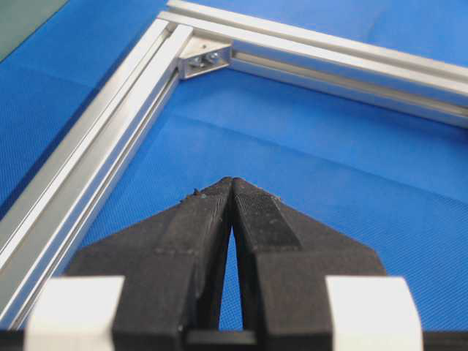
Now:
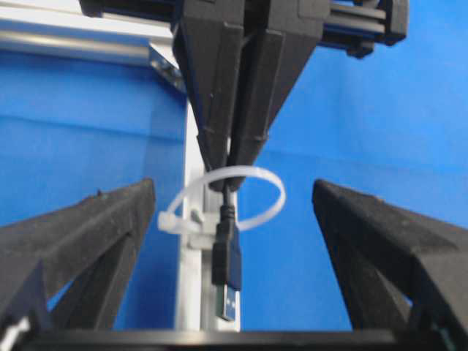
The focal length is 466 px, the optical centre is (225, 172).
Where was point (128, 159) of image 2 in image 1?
[463, 233]
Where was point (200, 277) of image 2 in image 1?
out of view
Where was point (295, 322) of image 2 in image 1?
out of view
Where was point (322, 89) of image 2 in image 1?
out of view
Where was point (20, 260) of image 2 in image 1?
on the gripper
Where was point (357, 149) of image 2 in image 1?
out of view
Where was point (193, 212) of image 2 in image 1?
out of view
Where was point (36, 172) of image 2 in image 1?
[373, 231]
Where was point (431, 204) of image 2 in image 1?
out of view
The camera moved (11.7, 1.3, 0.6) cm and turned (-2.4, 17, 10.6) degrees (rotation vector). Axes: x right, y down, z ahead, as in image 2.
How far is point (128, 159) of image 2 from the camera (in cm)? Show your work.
Match in image 1: (463, 233)
Lens distortion: small
Without the rotation = (463, 233) rotated by (2.4, -17, -10.6) degrees = (312, 180)
Parallax in x = 312 - 128 = 184 px
Pixels from centre = 312 - 225 = 87 px
Depth = (focal length · move right - pixels from centre · move ahead) / parallax = (466 · 11.7 - 87 · 0.6) / 184 = (5452.2 - 52.2) / 184 = 5400 / 184 = 29.3 cm
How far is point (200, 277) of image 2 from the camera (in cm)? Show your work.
Match in image 1: out of view, so can't triangulate
Depth by eye ≈ 21.5 cm
